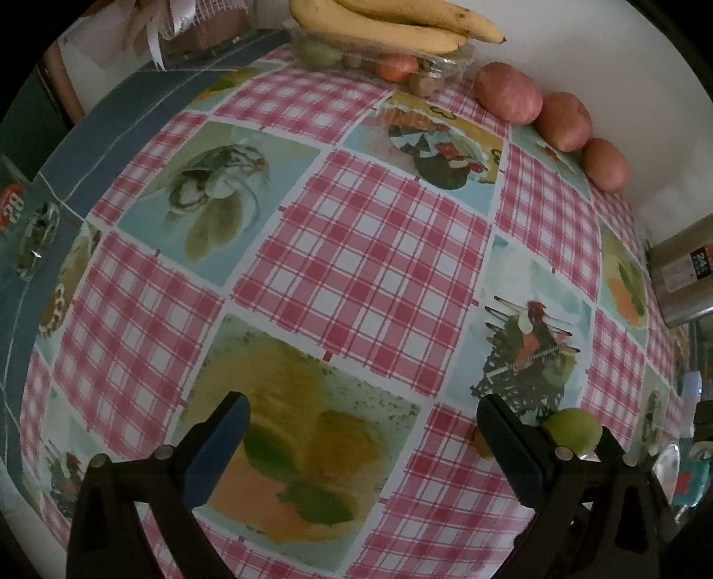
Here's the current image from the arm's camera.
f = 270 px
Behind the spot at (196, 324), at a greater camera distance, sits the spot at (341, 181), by 0.031 metres.
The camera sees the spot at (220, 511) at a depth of 0.102 metres.
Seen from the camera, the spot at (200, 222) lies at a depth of 0.138 metres.
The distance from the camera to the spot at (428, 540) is 0.113 metres.
